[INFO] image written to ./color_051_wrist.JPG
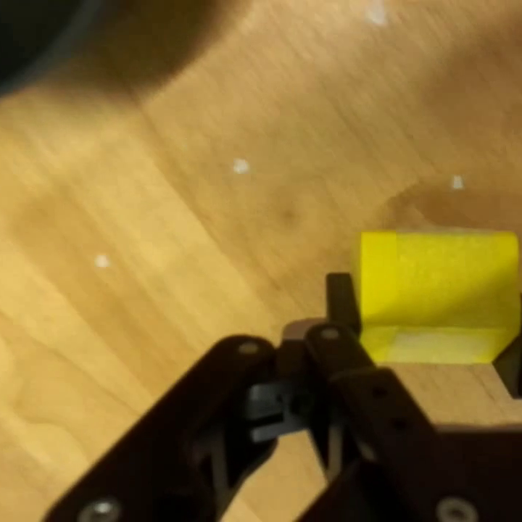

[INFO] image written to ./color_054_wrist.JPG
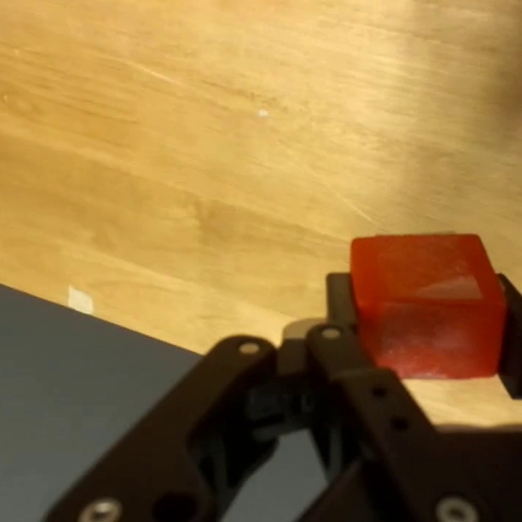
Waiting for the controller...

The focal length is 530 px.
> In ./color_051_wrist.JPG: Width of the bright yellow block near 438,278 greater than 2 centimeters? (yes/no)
Yes.
